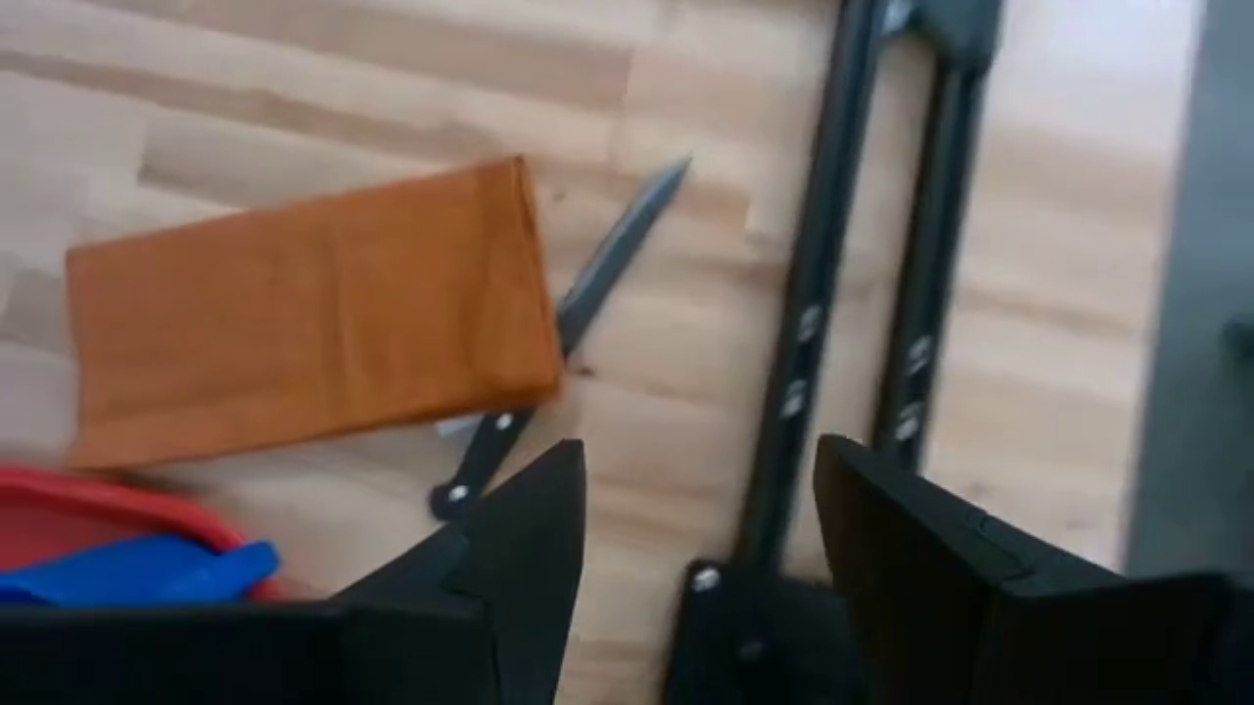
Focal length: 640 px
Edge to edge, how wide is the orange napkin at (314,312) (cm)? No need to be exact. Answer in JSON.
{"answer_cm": 12}
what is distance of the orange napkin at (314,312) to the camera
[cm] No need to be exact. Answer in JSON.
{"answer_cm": 31}
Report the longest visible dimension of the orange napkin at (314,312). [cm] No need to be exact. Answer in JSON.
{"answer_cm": 23}
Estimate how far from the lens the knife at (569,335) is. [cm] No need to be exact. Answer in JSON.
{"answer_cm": 31}
